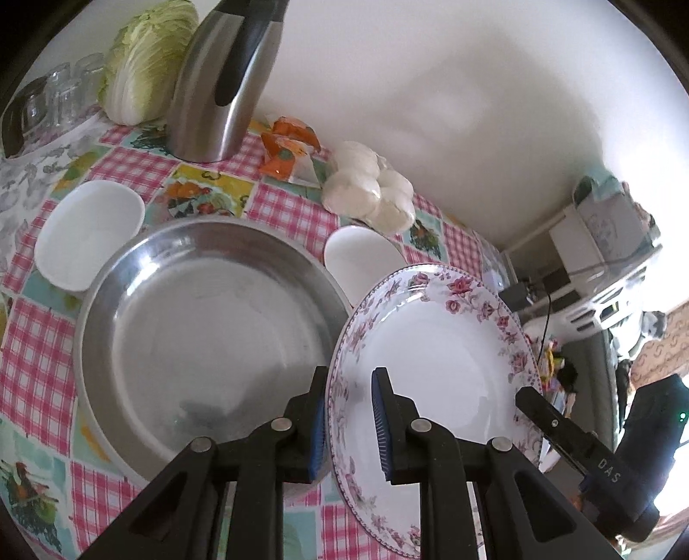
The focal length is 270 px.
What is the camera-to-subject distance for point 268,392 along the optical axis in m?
0.19

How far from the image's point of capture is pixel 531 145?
1.432ft

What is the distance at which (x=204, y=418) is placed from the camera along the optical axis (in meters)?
0.16

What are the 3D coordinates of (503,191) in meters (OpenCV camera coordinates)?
(0.396, -0.233, 0.557)

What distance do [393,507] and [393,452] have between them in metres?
0.07

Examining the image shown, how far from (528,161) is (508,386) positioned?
571 millimetres

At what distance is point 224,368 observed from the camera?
0.18 meters

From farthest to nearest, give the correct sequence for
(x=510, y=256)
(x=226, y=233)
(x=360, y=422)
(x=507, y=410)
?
(x=510, y=256) → (x=226, y=233) → (x=507, y=410) → (x=360, y=422)

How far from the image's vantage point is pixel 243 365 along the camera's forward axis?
195mm

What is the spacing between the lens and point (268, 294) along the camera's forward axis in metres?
0.23

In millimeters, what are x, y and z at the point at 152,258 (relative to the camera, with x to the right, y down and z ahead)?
(-149, -21, 167)

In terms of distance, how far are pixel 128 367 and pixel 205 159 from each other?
0.28 m

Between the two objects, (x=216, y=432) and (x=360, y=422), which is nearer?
(x=360, y=422)

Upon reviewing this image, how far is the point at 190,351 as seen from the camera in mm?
177

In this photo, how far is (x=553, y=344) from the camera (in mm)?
581

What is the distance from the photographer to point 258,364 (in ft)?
0.66

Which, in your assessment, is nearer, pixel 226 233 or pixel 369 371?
pixel 369 371

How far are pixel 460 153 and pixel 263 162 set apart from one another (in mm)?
405

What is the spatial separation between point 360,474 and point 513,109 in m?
0.63

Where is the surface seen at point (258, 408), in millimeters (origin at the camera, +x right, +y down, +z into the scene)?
(-68, 100, 183)

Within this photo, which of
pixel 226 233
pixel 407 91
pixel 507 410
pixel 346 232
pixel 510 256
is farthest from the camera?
pixel 510 256

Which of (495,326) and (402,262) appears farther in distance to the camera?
(402,262)

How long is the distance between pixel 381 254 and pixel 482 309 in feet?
0.53
